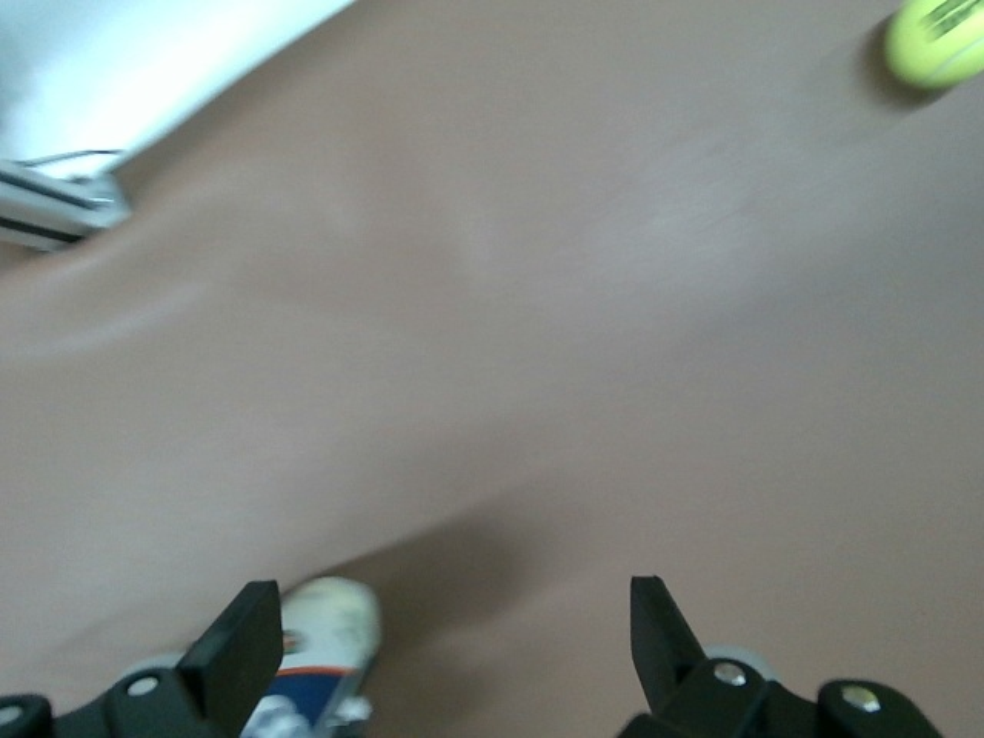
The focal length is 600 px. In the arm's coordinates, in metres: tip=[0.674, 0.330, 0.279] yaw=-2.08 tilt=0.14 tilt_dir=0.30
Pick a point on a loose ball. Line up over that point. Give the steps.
Loose ball: pixel (937, 39)
Spot straight below the gripper: (515, 445)
Error right in the picture ≈ 0.271 m
Error up in the picture ≈ 0.260 m
Picture right, in the arm's axes = (cos(yaw), sin(yaw)) = (cos(-2.08), sin(-2.08)) = (-0.487, -0.873)
Picture up, in the arm's axes = (-sin(yaw), cos(yaw)) = (0.873, -0.487)
Move = error right * picture right + error up * picture up = 0.271 * (-0.487, -0.873) + 0.260 * (0.873, -0.487) = (0.095, -0.363) m
New position = tip + move = (0.674, 0.330) + (0.095, -0.363) = (0.769, -0.033) m
Length of the move = sqrt(0.095^2 + (-0.363)^2) = 0.375 m
Already lined up (within 0.02 m)? 0.375 >= 0.02, so no
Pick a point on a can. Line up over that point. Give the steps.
Can: pixel (317, 654)
Spot straight below the gripper: (515, 445)
Error right in the picture ≈ -0.110 m
Error up in the picture ≈ -0.106 m
Picture right, in the arm's axes = (cos(yaw), sin(yaw)) = (cos(-2.08), sin(-2.08)) = (-0.487, -0.873)
Picture up, in the arm's axes = (-sin(yaw), cos(yaw)) = (0.873, -0.487)
Move = error right * picture right + error up * picture up = -0.110 * (-0.487, -0.873) + (-0.106) * (0.873, -0.487) = (-0.039, 0.148) m
New position = tip + move = (0.674, 0.330) + (-0.039, 0.148) = (0.635, 0.478) m
Length of the move = sqrt((-0.039)^2 + 0.148^2) = 0.153 m
Already lined up (within 0.02 m)? 0.153 >= 0.02, so no
